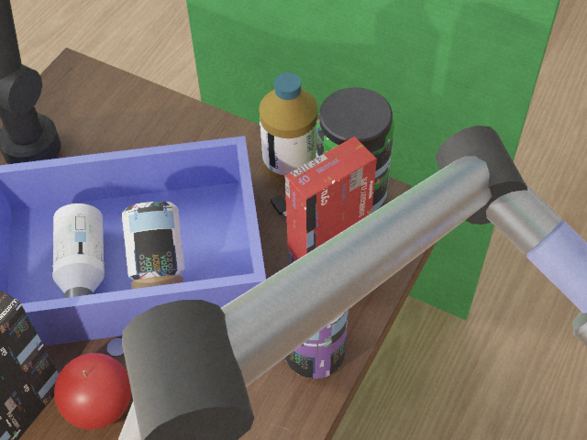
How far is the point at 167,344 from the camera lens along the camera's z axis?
43.3cm

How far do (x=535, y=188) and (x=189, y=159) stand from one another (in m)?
1.204

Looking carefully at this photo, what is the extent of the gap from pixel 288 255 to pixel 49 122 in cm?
35.6

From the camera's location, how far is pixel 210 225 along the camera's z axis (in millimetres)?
1063

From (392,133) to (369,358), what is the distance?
246 millimetres

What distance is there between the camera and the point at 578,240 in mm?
710

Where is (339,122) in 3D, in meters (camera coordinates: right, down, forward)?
(0.050, -0.105, 0.963)

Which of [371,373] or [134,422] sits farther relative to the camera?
[371,373]

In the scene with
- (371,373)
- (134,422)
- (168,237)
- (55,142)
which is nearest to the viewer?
(134,422)

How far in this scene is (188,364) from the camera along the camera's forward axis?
1.400ft

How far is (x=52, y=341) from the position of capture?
0.972 meters

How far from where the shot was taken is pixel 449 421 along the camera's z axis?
1.729m

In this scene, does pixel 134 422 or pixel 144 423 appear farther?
pixel 134 422

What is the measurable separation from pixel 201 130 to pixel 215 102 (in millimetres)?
563

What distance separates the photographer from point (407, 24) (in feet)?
4.310

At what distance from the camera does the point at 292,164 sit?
1.070 m

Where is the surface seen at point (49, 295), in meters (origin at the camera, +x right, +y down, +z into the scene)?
(-0.276, 0.085, 1.011)

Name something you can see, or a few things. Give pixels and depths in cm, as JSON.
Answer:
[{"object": "bottle", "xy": [78, 249], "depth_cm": 98.0}, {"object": "box", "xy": [328, 196], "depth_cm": 89.8}]
